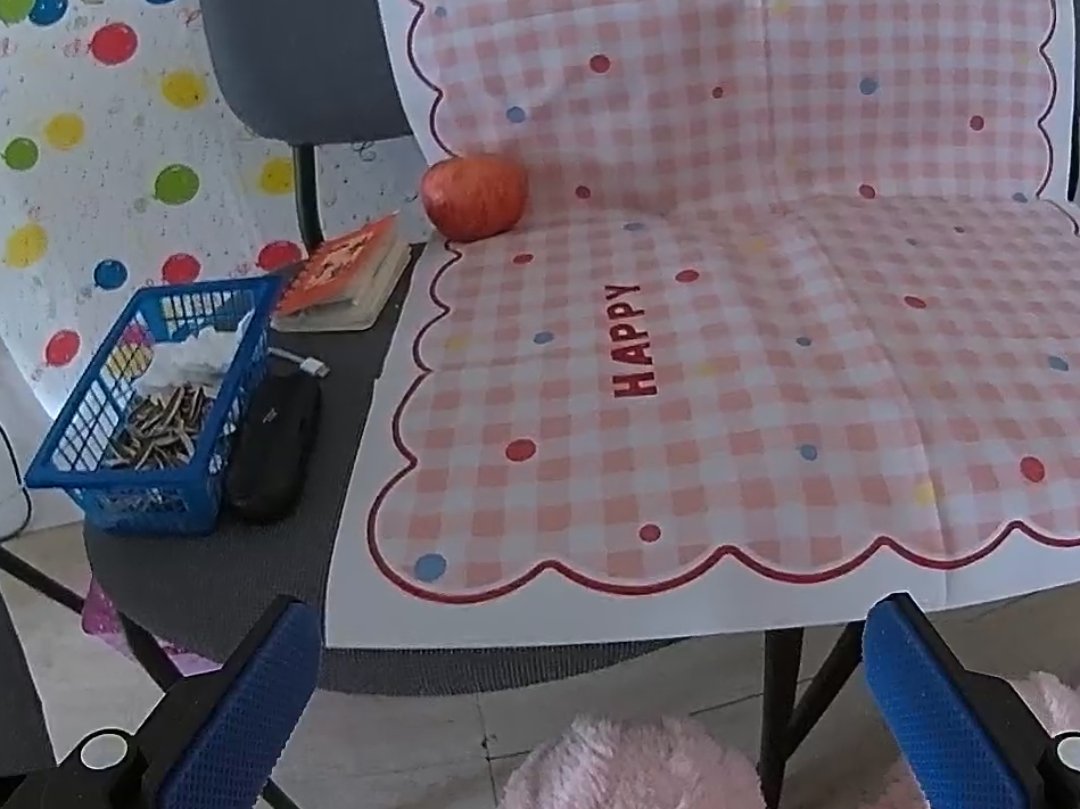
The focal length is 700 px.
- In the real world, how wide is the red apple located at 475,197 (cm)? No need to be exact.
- 8 centimetres
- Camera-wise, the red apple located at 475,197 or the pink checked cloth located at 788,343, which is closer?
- the pink checked cloth
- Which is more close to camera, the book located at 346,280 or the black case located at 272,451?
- the black case
